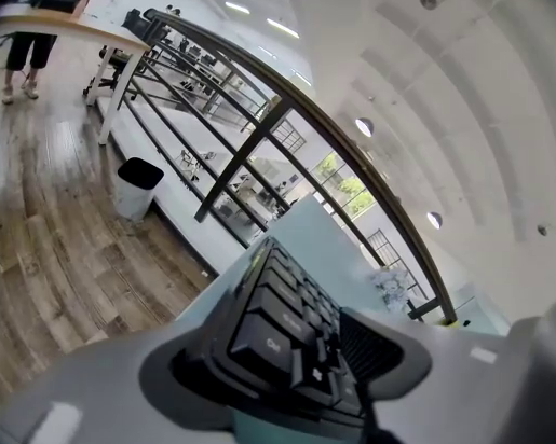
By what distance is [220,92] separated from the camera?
2.207 ft

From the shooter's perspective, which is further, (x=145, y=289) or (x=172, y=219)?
(x=172, y=219)

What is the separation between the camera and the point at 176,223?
85.3 cm

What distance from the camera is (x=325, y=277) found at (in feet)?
0.819

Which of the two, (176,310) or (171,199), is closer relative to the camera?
(176,310)

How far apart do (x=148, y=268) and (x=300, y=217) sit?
76.8 centimetres

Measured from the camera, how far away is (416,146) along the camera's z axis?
10.573 ft

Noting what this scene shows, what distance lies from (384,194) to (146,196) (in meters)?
1.092

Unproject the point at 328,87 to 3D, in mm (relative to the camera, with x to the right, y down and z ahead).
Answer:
(1306, -3684, 3610)

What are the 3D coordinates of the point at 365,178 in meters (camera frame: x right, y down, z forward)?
(0.357, -0.185, 0.607)

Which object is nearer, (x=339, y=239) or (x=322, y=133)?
(x=339, y=239)

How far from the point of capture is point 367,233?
6.289 m

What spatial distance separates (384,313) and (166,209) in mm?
1112

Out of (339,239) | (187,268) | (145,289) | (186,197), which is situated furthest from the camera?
(186,197)

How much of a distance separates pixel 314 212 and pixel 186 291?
725mm

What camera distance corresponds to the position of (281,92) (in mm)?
589

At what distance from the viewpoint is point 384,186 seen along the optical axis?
0.593 metres

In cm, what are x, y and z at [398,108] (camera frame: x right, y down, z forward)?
(279.2, -277.5, 284.1)

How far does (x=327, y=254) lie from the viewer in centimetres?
32.2

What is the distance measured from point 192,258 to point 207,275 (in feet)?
0.433

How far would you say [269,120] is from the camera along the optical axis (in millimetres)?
648

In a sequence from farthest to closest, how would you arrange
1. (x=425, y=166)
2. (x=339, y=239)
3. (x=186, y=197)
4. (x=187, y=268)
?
(x=425, y=166)
(x=186, y=197)
(x=187, y=268)
(x=339, y=239)

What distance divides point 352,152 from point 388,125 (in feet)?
15.435
